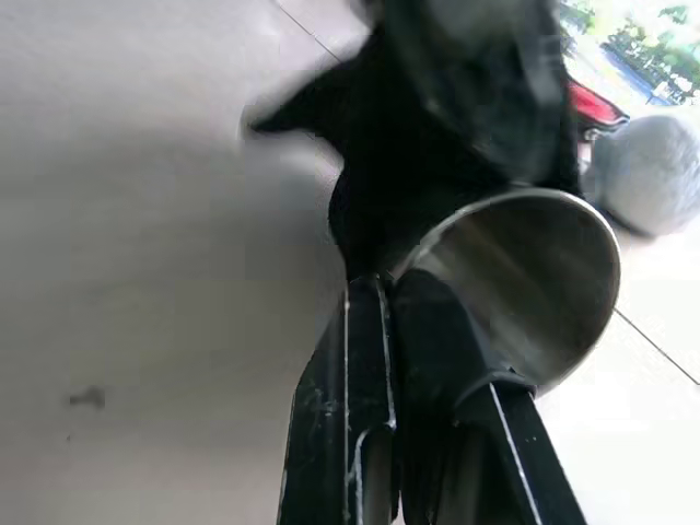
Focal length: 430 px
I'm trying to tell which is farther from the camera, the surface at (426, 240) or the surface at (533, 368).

surface at (533, 368)

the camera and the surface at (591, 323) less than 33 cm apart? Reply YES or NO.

YES

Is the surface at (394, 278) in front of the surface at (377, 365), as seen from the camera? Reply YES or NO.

NO

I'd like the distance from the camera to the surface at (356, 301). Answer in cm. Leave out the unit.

7.3

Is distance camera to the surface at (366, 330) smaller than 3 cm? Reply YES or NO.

NO

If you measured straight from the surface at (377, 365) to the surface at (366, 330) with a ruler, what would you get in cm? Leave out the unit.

0.7

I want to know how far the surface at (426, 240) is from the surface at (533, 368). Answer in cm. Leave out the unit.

6.9

